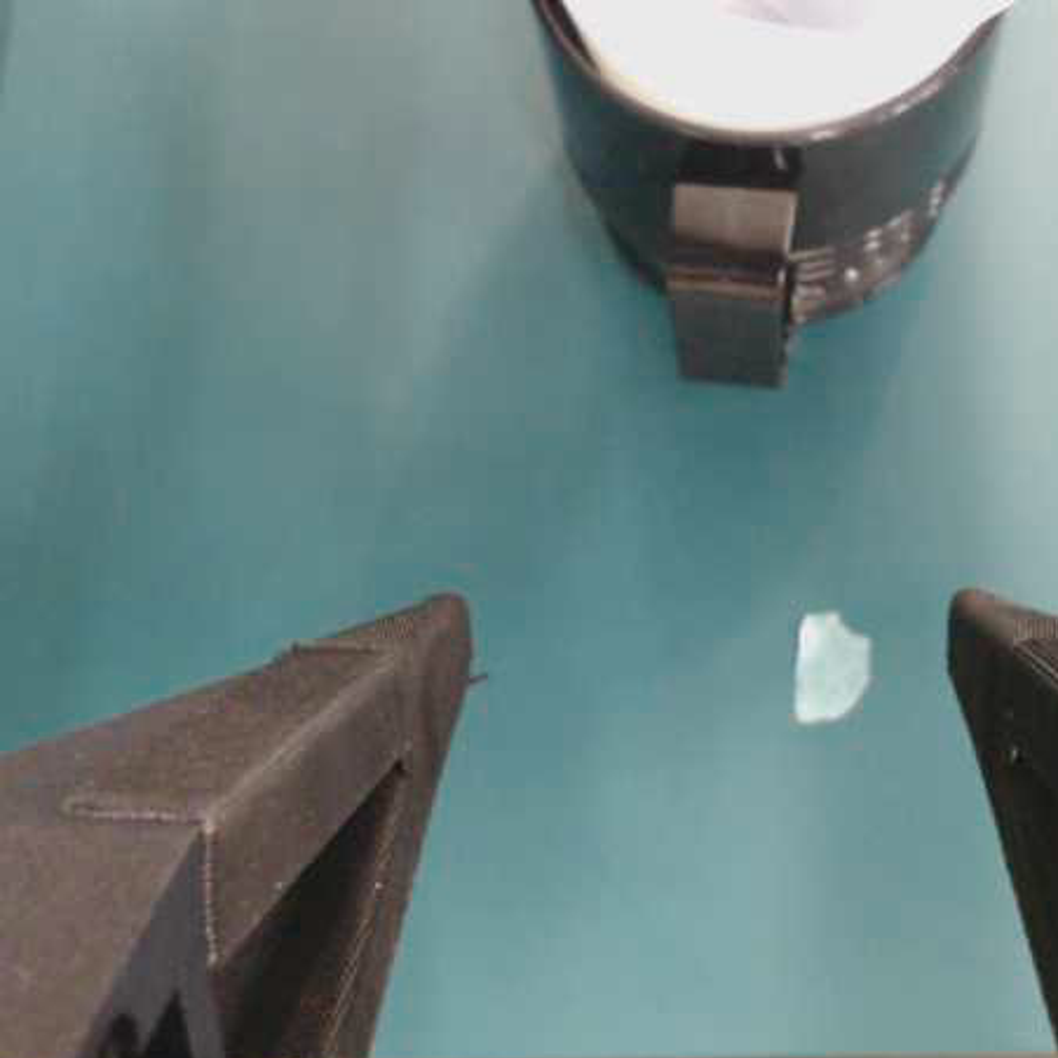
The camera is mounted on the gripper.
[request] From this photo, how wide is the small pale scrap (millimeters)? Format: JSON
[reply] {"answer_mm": 13}
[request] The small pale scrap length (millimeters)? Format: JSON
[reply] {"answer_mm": 19}
